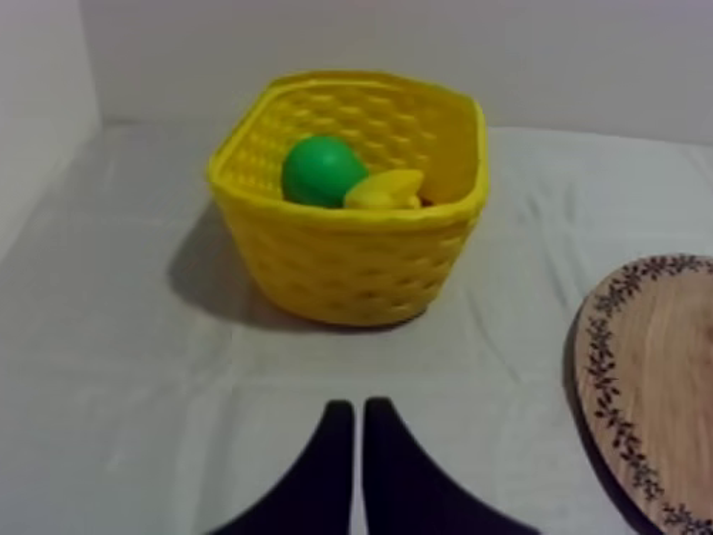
1. closer to camera: the surface at (138,80) or the yellow basket seen at (353,263)?
the yellow basket seen at (353,263)
2. Range to the surface at (541,212)?
around 508 mm
3. is the surface at (602,278) further away than 1000 mm from cam
Yes or no?
no
4. Find the depth of the green fruit seen at (323,168).
around 430 mm
5. Can you tell how far the surface at (76,510) is from the camera?
around 272 mm
6. The surface at (383,271) or the surface at (507,101), which one's closer?
the surface at (383,271)
7. How far is the surface at (581,500) from me, looking through this camera?
around 282 mm
